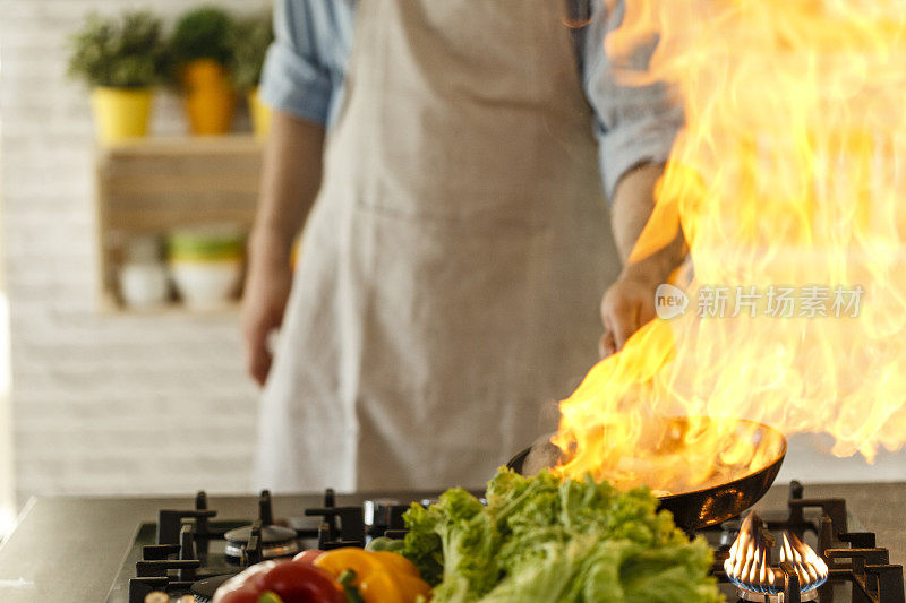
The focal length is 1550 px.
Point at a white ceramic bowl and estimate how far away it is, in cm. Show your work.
Pixel: (206, 282)
Endpoints: (173, 282), (238, 283)
Apparent span = √((238 - 173)² + (283 - 282)²) = 65 px
True span ≈ 12.3 cm
Distance = focal length · true span / apparent span = 1550 · 12.3 / 65 = 293.3 cm
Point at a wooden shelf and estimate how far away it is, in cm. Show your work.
Pixel: (170, 192)
Endpoints: (97, 229), (261, 145)
Apparent span = √((261 - 97)² + (229 - 145)²) = 184 px
True span ≈ 36.4 cm
Distance = focal length · true span / apparent span = 1550 · 36.4 / 184 = 306.6 cm
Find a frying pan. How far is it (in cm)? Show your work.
Pixel: (715, 496)
Endpoints: (511, 468), (771, 482)
Apparent span = √((771 - 511)² + (482 - 468)²) = 260 px
True span ≈ 26.7 cm
Distance = focal length · true span / apparent span = 1550 · 26.7 / 260 = 159.2 cm
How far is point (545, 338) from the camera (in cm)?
208.6
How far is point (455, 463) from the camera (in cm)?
208.5
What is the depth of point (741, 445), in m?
1.710
